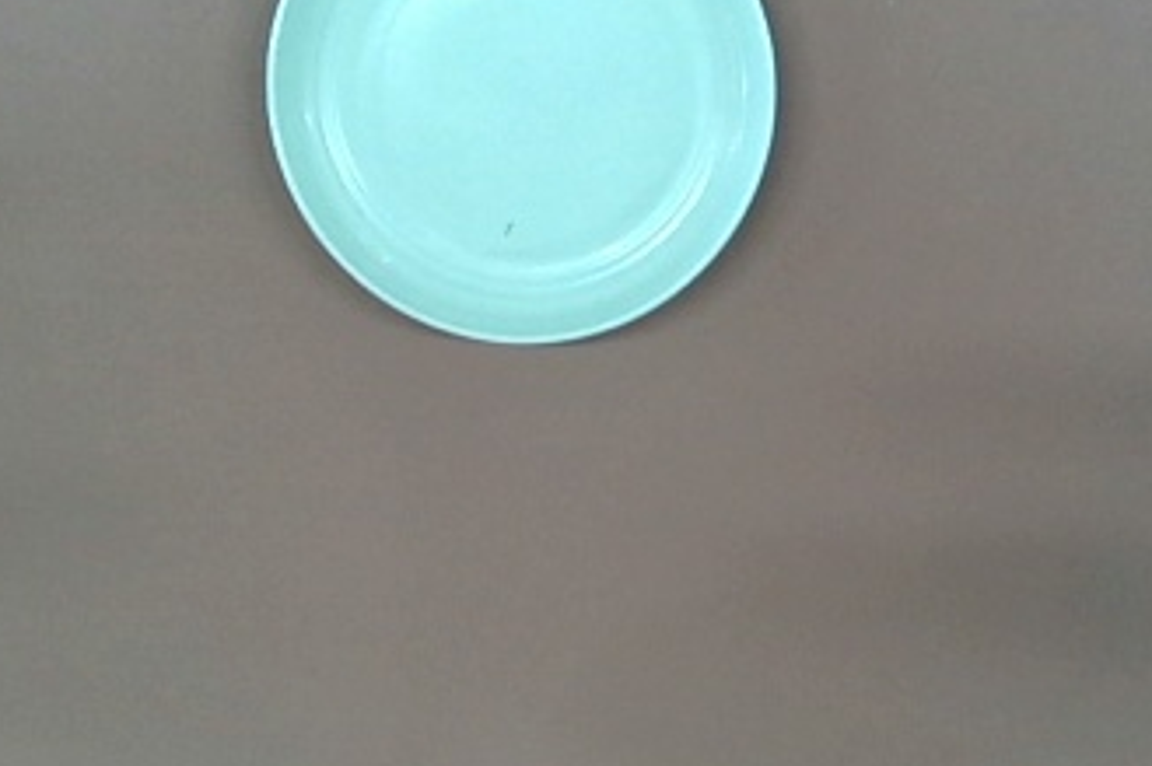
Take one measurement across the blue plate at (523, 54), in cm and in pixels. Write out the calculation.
Actual size: about 19.8 cm
Edges: (267, 85), (772, 85)
Size in the image = 772 - 267 = 505 px
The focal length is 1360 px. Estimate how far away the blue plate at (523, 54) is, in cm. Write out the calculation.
Distance from the camera = focal length * actual size / size in the image = 1360 * 19.8 / 505 = 53.3 cm
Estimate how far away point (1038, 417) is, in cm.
58.4
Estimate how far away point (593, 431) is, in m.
0.59
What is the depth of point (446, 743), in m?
0.62
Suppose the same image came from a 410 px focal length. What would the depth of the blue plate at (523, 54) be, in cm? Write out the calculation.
Distance from the camera = focal length * actual size / size in the image = 410 * 19.8 / 505 = 16.1 cm
